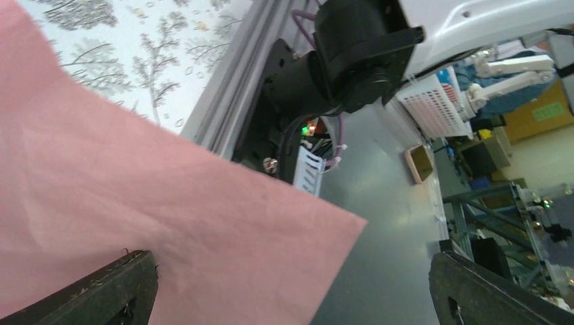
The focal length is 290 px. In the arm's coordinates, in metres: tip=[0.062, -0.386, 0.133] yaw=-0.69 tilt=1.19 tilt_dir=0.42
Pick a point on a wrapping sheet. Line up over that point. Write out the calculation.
Wrapping sheet: at (140, 49)
Going straight down, the gripper lands at: (136, 297)
Gap right in the image ≈ -0.044 m
Gap up in the image ≈ 0.175 m
Image right, in the arm's axes = (cos(yaw), sin(yaw)) = (cos(-0.69), sin(-0.69)) = (0.771, -0.637)
Image up, in the arm's axes = (-sin(yaw), cos(yaw)) = (0.637, 0.771)
Move = gap right × image right + gap up × image up = -0.044 × (0.771, -0.637) + 0.175 × (0.637, 0.771) = (0.078, 0.163) m
Target = tip + move = (0.062, -0.386) + (0.078, 0.163) = (0.140, -0.223) m
Distance to move = √(0.078² + 0.163²) = 0.181 m
Lined up before the move (within 0.02 m)? 0.181 ≥ 0.02, so no
